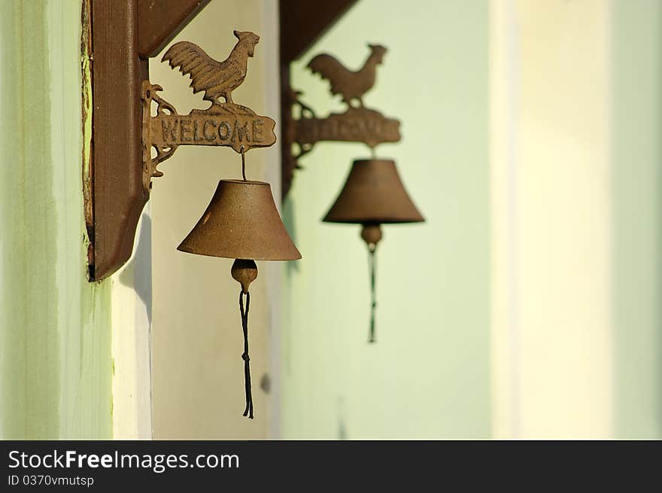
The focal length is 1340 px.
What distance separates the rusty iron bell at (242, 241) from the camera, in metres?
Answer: 1.144 metres
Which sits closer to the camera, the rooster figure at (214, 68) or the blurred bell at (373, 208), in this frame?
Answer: The rooster figure
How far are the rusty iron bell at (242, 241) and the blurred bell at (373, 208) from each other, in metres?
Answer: 0.450 metres
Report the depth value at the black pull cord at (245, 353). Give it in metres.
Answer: 1.172 metres
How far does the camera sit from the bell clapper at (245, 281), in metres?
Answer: 1.169 metres
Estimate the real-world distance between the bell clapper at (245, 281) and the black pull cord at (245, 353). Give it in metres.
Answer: 0.063 metres
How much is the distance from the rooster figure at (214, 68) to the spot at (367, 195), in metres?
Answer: 0.462 metres
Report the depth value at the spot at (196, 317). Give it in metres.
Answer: 1.502 metres
